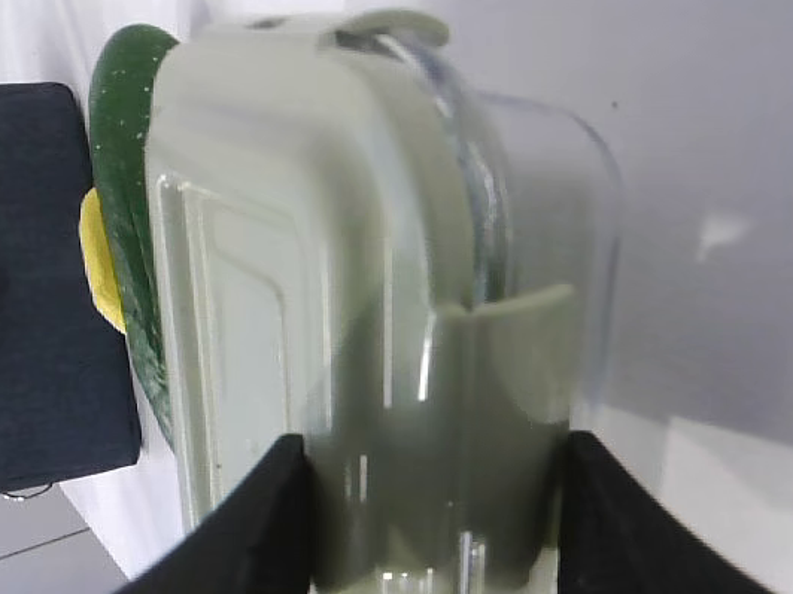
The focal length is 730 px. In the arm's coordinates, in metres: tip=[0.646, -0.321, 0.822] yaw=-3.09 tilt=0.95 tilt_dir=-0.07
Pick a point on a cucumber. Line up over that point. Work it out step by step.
Cucumber: pixel (124, 76)
Where the gripper would land: (594, 420)
Error right in the picture ~ -0.192 m
Error up in the picture ~ 0.063 m
Picture right, in the arm's axes = (cos(yaw), sin(yaw)) = (cos(-3.09), sin(-3.09)) = (-0.999, -0.052)
Picture up, in the arm's axes = (-sin(yaw), cos(yaw)) = (0.052, -0.999)
Move = error right * picture right + error up * picture up = -0.192 * (-0.999, -0.052) + 0.063 * (0.052, -0.999) = (0.195, -0.053) m
Target = tip + move = (0.646, -0.321) + (0.195, -0.053) = (0.841, -0.374) m
Distance to move = sqrt(0.195**2 + (-0.053)**2) = 0.202 m
Lined up before moving (within 0.02 m)? 0.202 >= 0.02, so no
